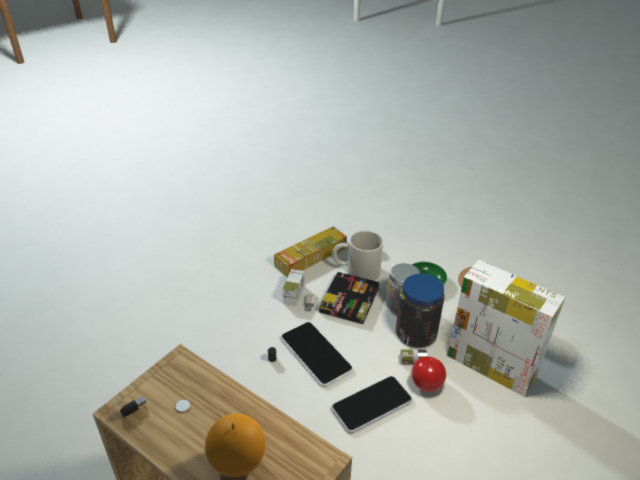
**Of point (506,381) and the box at (309,251), which lies nearer to the camera?**
Point (506,381).

**What is the range offset of point (348,174) behind the mug at (362,259), in metres? A rough figure will do.**
~0.4 m.

**What's the z-distance of point (135,135) from the camera, in metres? A rough figure will do.**
~1.9 m.

**The mug at (362,259) from point (506,381), distance, in metres? A rough figure will do.**
~0.4 m.

